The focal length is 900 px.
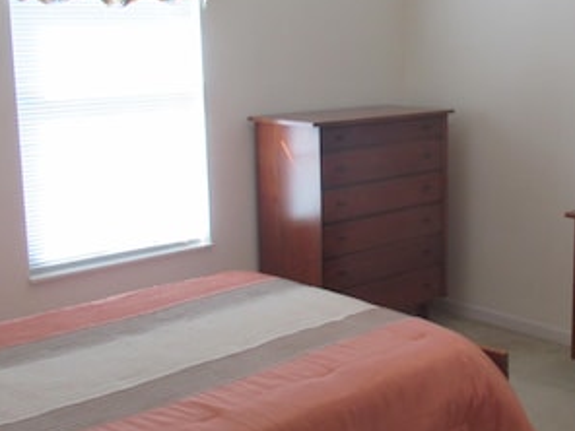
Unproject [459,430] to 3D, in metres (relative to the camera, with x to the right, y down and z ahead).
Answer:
(0.52, 0.65, 2.69)

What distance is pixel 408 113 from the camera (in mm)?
4509

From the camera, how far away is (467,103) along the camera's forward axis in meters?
4.77

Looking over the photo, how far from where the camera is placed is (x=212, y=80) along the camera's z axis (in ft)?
14.4

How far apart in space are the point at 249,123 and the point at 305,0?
711 mm

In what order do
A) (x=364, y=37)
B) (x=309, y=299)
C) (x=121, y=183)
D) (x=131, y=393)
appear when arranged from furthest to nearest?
(x=364, y=37), (x=121, y=183), (x=309, y=299), (x=131, y=393)

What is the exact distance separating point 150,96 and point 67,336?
5.04ft

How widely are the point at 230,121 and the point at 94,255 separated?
2.99 ft

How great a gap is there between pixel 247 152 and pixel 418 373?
217cm

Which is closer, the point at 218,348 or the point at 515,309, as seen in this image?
the point at 218,348

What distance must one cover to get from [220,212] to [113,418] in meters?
2.20

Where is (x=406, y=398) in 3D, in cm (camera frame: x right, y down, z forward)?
(34, 52, 256)

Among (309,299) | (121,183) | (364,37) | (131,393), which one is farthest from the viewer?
(364,37)

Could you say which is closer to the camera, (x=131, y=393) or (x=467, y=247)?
(x=131, y=393)

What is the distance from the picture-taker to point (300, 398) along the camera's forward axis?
2433 mm

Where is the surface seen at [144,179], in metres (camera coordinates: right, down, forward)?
(-0.64, -0.17, 4.26)

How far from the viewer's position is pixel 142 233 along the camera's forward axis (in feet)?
14.1

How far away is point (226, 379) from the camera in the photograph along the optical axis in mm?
2582

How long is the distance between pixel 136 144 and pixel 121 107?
0.60ft

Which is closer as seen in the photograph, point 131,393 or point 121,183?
point 131,393

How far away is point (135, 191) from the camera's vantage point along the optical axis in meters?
4.23

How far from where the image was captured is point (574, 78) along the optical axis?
4.23m

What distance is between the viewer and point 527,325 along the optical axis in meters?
4.62
